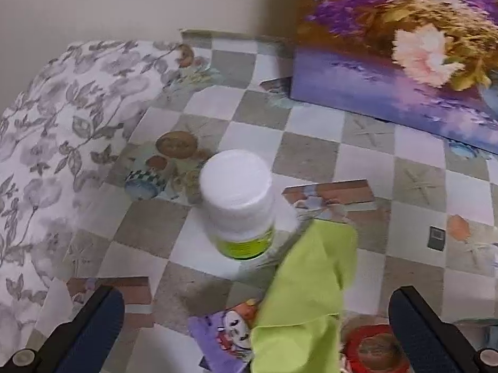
### Moving a pointer rightward across the image, is the white-capped bottle at pixel (236, 203) reached after the red tape roll?
no

### Would pushing the red tape roll to the left, as seen from the camera, move it toward the white-capped bottle at pixel (236, 203)?
yes

